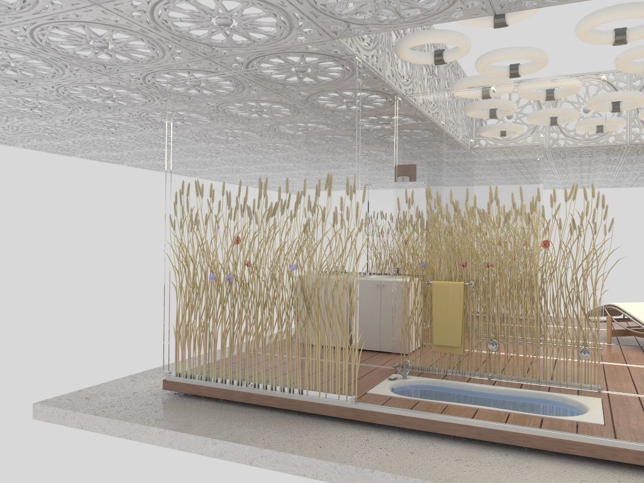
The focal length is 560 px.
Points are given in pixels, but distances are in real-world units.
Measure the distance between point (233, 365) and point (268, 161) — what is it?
169 cm

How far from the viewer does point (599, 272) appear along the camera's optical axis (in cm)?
458

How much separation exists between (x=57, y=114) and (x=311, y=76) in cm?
439

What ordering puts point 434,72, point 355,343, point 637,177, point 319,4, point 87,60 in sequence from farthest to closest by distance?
point 637,177
point 434,72
point 87,60
point 355,343
point 319,4

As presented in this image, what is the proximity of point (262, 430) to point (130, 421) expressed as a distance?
1.03m

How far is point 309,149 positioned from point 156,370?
3.06 metres

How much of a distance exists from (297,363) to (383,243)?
2654 millimetres

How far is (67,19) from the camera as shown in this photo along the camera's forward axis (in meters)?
4.04

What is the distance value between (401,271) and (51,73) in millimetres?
3851

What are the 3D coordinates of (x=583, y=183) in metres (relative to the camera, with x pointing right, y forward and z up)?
(2.17, 4.63, 0.48)

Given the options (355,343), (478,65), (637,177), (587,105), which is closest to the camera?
(355,343)

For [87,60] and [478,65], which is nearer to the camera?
[87,60]

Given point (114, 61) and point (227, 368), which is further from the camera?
point (114, 61)

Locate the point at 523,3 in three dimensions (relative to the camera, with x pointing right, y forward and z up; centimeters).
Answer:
(134, 370, 158)

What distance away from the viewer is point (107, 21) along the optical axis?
4053 millimetres

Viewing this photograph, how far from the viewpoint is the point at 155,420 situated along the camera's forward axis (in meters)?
4.24

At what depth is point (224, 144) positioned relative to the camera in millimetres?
4646

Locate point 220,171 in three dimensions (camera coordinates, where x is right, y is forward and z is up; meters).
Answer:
(-0.85, 4.66, 0.59)

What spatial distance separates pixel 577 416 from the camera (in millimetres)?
3906

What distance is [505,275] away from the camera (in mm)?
4889

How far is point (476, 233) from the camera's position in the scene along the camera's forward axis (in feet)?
16.4

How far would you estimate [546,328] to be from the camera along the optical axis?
475 centimetres

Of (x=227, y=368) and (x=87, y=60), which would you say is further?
(x=87, y=60)
